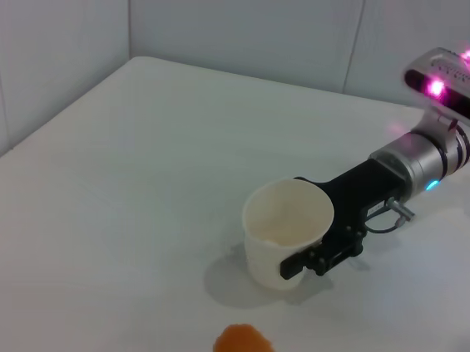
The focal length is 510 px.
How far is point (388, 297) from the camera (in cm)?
47.0
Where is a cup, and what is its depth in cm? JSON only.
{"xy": [287, 233], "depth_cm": 45.4}
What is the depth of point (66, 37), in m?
0.663
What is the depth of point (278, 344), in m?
0.407
